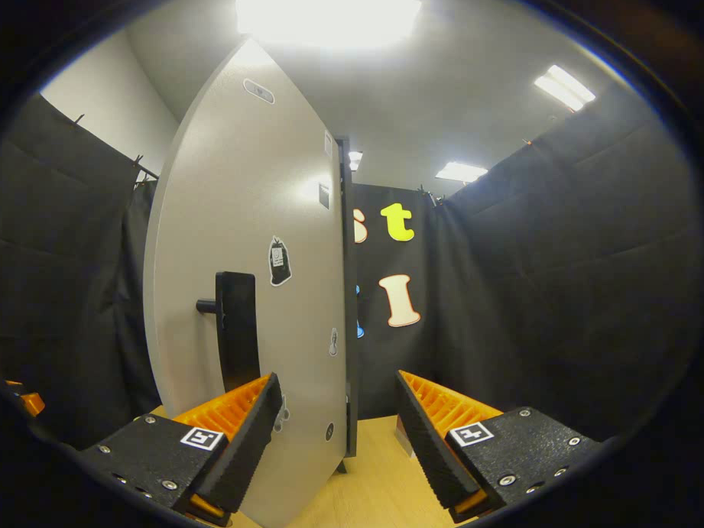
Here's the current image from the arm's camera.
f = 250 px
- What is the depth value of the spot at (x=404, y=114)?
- 203.4 cm.
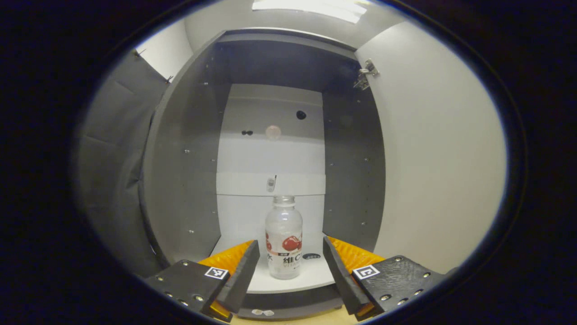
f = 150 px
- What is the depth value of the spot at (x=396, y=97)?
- 17.9 cm.
